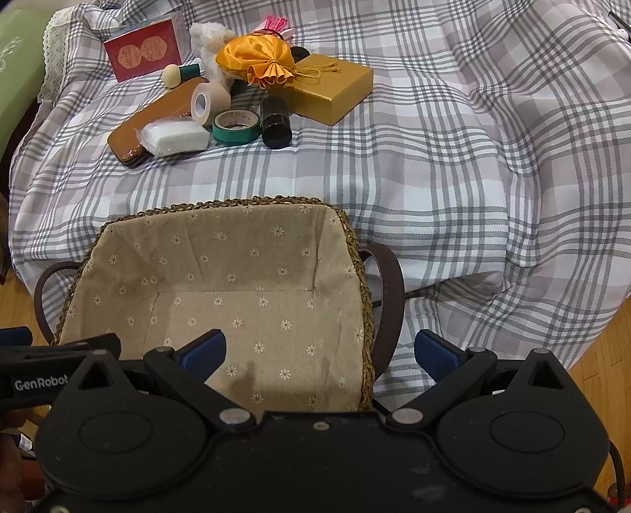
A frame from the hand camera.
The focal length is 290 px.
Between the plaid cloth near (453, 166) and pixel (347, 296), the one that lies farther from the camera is the plaid cloth near (453, 166).
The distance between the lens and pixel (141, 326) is 9.8 inches.
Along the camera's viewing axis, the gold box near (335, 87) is 10.0 inches out.
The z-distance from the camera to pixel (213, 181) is 9.5 inches.
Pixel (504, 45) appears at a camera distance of 9.0 inches.
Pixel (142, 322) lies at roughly 9.9 inches from the camera.
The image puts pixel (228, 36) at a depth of 9.7 inches.
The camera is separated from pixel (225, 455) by 1.7 inches.
